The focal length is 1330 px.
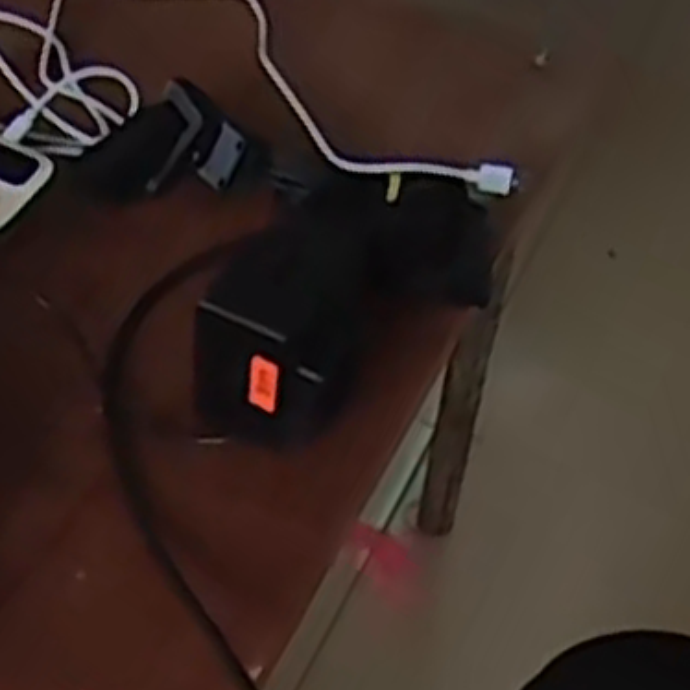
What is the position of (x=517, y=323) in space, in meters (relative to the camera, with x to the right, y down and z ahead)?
(0.153, -0.018, 1.196)

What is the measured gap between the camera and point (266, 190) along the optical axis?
2.304 feet

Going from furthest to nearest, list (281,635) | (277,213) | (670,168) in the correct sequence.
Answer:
(670,168), (277,213), (281,635)

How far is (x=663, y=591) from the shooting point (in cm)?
130.9

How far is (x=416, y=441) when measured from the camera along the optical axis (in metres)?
1.19

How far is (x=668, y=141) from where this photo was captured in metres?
1.06

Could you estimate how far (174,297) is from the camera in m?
0.64

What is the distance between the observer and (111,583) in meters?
0.52

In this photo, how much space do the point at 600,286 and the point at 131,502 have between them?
693 mm

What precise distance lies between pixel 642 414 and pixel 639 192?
248mm

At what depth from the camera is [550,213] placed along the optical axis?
43.84 inches

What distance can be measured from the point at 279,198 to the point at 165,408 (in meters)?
0.15

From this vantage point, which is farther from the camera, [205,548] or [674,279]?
[674,279]

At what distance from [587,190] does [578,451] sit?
0.28 meters

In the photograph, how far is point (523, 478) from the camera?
4.194 ft

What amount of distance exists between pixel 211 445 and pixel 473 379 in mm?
488

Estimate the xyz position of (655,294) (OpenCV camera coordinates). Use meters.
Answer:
(0.269, -0.043, 1.175)

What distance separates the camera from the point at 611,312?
3.885 feet

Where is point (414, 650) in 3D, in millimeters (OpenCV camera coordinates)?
(60, 262, 1131)

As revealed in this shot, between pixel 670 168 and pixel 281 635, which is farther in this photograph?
pixel 670 168

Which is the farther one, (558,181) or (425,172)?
(558,181)

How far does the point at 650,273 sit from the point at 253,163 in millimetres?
544

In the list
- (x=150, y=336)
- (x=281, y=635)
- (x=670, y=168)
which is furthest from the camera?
(x=670, y=168)
